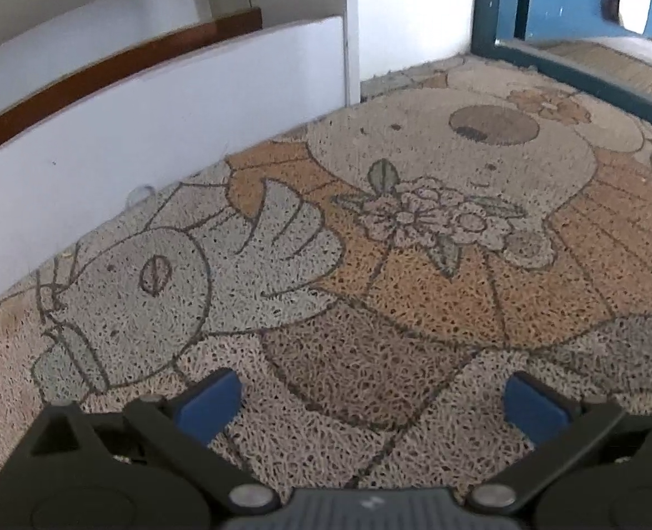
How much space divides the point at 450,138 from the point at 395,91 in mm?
100

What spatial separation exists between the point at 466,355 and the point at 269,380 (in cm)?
7.9

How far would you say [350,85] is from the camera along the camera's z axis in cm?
32.2

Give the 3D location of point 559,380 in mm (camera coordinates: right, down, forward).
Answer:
(92, 46, 141)

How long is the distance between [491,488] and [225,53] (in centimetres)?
27.1

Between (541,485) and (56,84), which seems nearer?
(541,485)

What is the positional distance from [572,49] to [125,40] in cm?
78.5

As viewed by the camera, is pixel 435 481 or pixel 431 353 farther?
pixel 431 353

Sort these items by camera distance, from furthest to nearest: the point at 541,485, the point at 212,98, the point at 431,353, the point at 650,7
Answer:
1. the point at 650,7
2. the point at 212,98
3. the point at 431,353
4. the point at 541,485

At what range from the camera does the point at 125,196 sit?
24.8 centimetres

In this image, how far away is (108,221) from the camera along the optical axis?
246 millimetres

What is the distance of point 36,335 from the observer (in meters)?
0.18

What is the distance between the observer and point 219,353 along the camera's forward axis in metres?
0.17

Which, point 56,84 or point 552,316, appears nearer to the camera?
point 552,316

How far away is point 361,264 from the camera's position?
198 millimetres

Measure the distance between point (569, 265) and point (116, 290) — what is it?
0.774 feet

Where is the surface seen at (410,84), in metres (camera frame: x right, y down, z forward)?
(0.078, -0.174, 0.364)

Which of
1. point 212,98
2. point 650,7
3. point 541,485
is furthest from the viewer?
point 650,7

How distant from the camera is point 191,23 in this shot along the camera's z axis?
1.093 ft

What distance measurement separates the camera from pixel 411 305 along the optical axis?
17.6cm

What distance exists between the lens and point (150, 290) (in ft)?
0.65

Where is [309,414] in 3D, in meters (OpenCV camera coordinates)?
(-0.007, 0.055, 0.145)

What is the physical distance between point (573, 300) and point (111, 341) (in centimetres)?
22.0
